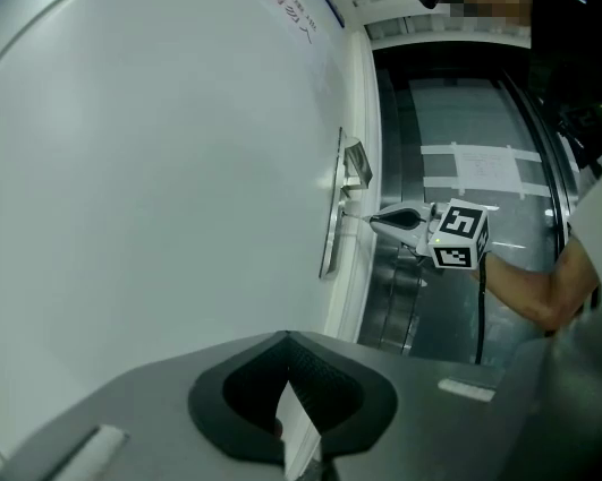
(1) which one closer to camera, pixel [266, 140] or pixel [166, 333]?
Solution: Pixel [166, 333]
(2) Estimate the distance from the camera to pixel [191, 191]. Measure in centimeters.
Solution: ~11.8 cm
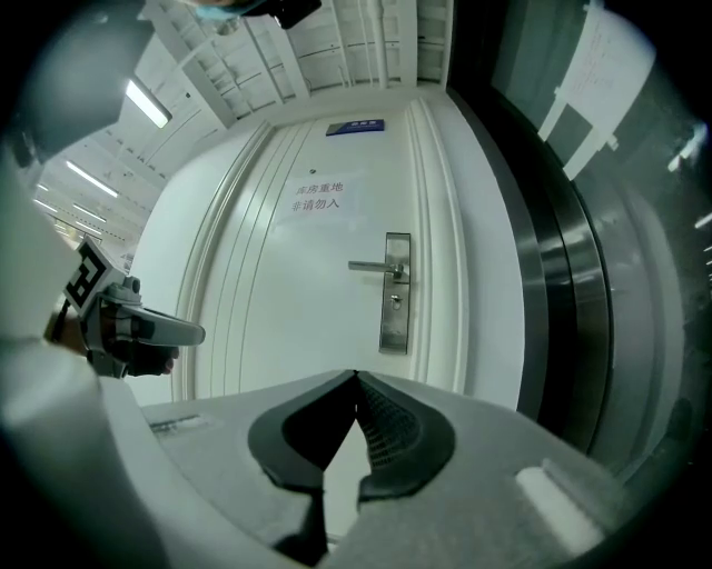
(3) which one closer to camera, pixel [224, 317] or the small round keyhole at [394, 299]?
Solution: The small round keyhole at [394, 299]
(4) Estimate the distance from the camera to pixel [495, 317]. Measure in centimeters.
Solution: ~35.3 cm
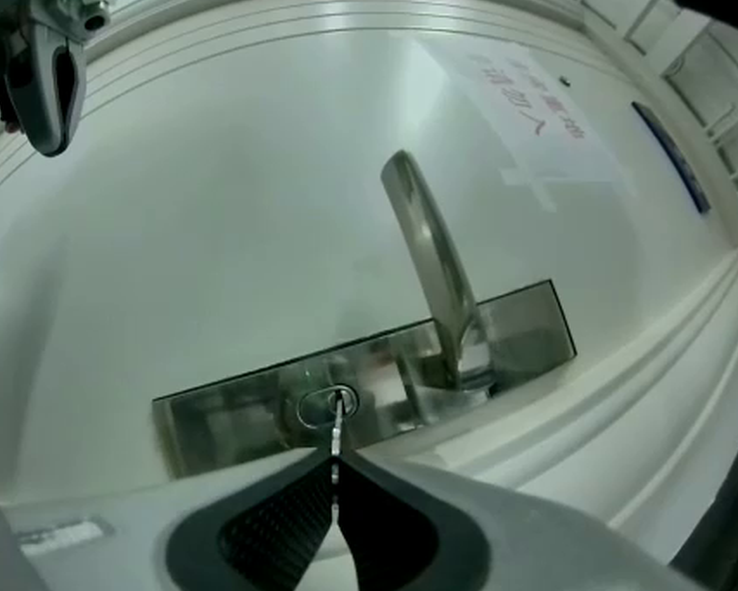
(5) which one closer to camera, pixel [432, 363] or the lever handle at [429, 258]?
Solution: The lever handle at [429, 258]
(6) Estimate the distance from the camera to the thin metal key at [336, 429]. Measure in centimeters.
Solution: ~14.7 cm
